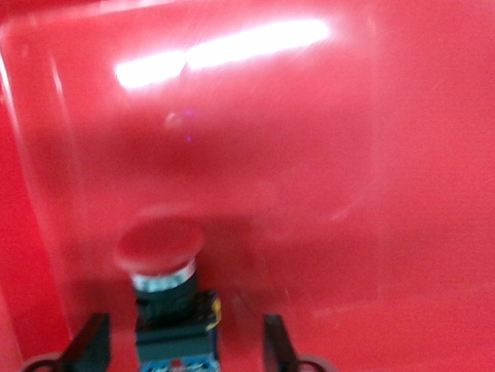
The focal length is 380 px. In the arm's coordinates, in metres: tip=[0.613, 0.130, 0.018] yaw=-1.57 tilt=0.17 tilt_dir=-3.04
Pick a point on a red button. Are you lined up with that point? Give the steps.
Red button: pixel (170, 315)
Where the gripper would land: (185, 330)
Gap right in the image ≈ -0.005 m
Gap up in the image ≈ 0.013 m
Image right, in the arm's axes = (cos(yaw), sin(yaw)) = (cos(-1.57), sin(-1.57)) = (0.001, -1.000)
Image up, in the arm's axes = (-sin(yaw), cos(yaw)) = (1.000, 0.001)
Move = gap right × image right + gap up × image up = -0.005 × (0.001, -1.000) + 0.013 × (1.000, 0.001) = (0.013, 0.005) m
New position = tip + move = (0.613, 0.130) + (0.013, 0.005) = (0.626, 0.135) m
Distance to move = √(0.013² + 0.005²) = 0.014 m
Lined up (within 0.02 m)? 0.014 < 0.02, so yes
